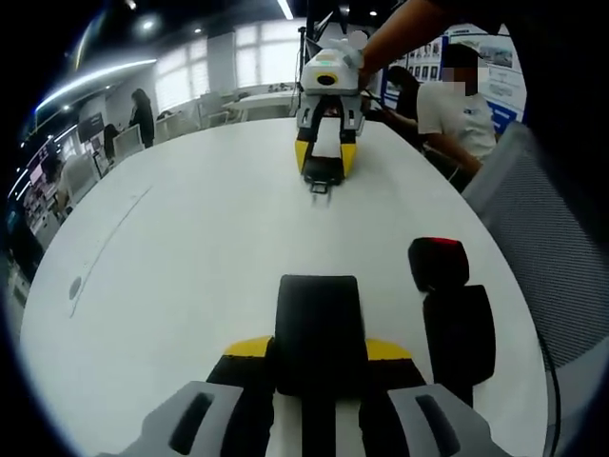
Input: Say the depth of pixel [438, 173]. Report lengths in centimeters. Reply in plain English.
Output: That's 33 cm.
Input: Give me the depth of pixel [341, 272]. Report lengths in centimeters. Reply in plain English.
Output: 17 cm, roughly.
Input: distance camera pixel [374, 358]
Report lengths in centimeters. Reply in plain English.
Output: Its depth is about 8 cm.
